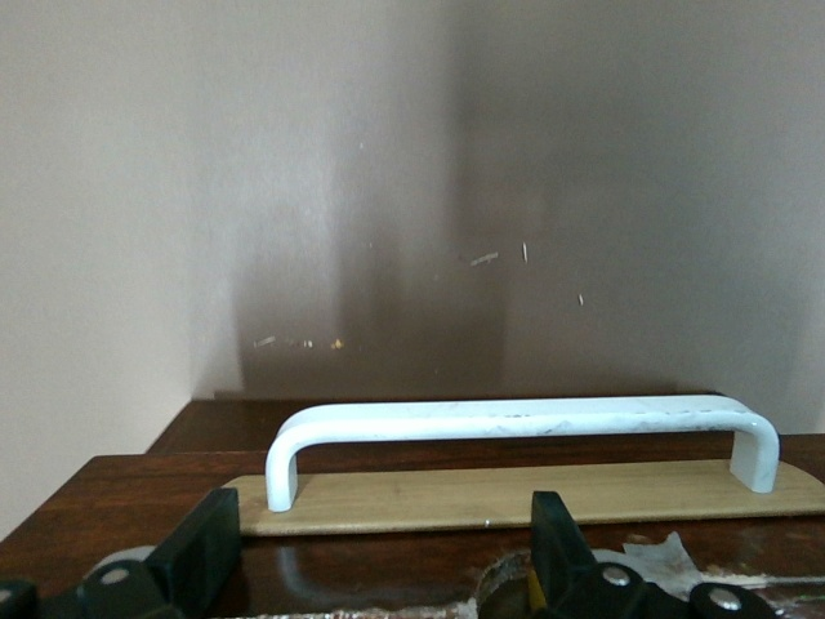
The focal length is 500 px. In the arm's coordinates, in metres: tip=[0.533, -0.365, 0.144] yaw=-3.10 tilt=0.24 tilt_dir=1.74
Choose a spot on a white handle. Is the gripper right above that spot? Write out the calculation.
White handle: at (668, 413)
Going straight down, the gripper lands at: (386, 474)
Gap right in the image ≈ 0.093 m
Gap up in the image ≈ 0.027 m
Image right, in the arm's axes = (cos(yaw), sin(yaw)) = (cos(-3.10), sin(-3.10)) = (-0.999, -0.042)
Image up, in the arm's axes = (-sin(yaw), cos(yaw)) = (0.042, -0.999)
Move = gap right × image right + gap up × image up = 0.093 × (-0.999, -0.042) + 0.027 × (0.042, -0.999) = (-0.092, -0.031) m
Target = tip + move = (0.533, -0.365) + (-0.092, -0.031) = (0.441, -0.396) m
Distance to move = √((-0.092)² + (-0.031)²) = 0.097 m
Lined up (within 0.02 m)? 0.097 ≥ 0.02, so no
